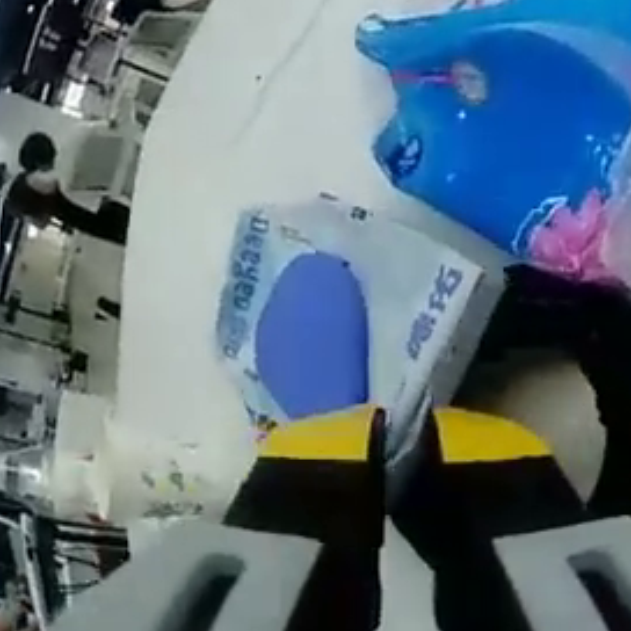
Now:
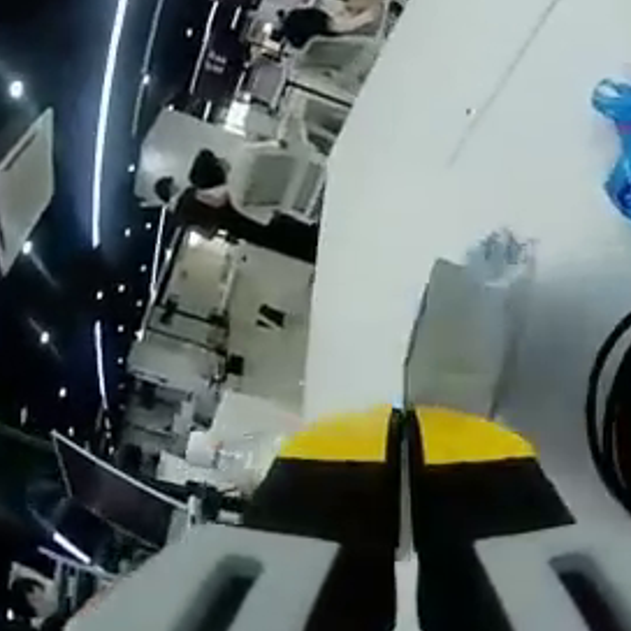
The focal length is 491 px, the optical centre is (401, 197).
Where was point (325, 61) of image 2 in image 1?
[158, 38]
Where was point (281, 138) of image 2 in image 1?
[112, 118]
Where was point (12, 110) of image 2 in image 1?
out of view
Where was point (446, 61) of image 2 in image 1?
[250, 27]
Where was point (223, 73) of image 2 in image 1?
[57, 50]
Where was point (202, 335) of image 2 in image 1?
[46, 332]
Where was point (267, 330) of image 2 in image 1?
[105, 323]
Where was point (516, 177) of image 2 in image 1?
[296, 147]
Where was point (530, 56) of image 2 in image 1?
[324, 14]
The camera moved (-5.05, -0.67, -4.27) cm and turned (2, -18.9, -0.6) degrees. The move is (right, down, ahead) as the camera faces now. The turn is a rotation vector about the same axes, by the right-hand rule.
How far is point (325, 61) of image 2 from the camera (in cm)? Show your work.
Same point in image 1: (158, 38)
Lens distortion: too large to triangulate
Estimated depth ≈ 252.3 cm
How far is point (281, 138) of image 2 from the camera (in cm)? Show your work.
Same point in image 1: (112, 118)
Lens distortion: too large to triangulate
Estimated depth ≈ 311.6 cm
